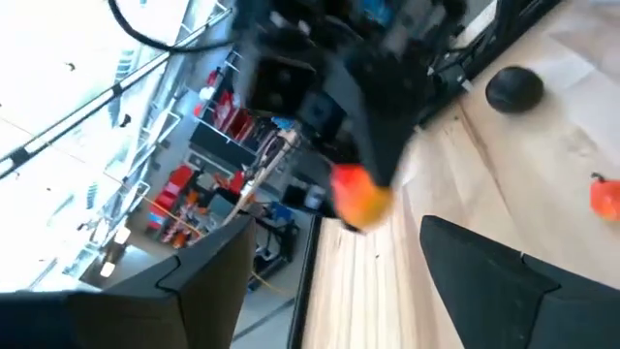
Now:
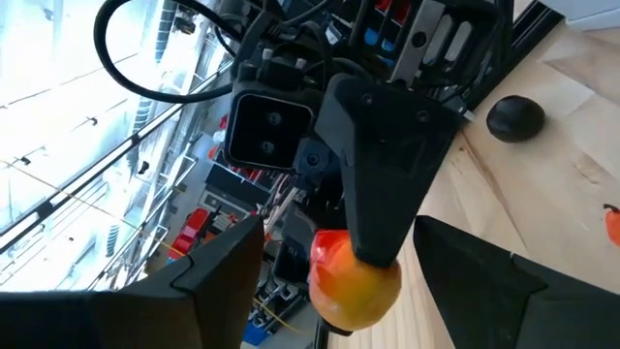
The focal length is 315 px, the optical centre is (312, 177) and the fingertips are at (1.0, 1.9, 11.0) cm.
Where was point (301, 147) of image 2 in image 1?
[309, 101]
